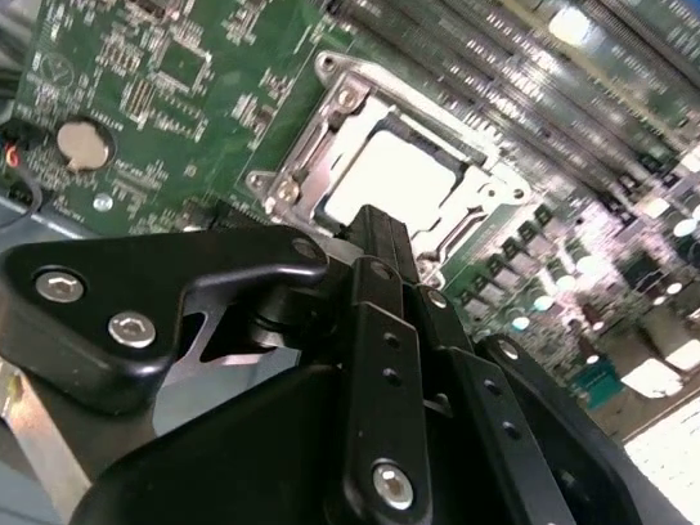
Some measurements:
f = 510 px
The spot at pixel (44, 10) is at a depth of 17.9 cm.
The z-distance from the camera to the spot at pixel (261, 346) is 10.8 cm.
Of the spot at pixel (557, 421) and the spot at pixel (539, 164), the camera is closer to the spot at pixel (557, 421).
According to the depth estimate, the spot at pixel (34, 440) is 6.9 cm from the camera.
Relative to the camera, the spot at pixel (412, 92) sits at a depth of 19.1 cm.
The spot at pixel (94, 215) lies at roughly 22.4 cm from the camera.
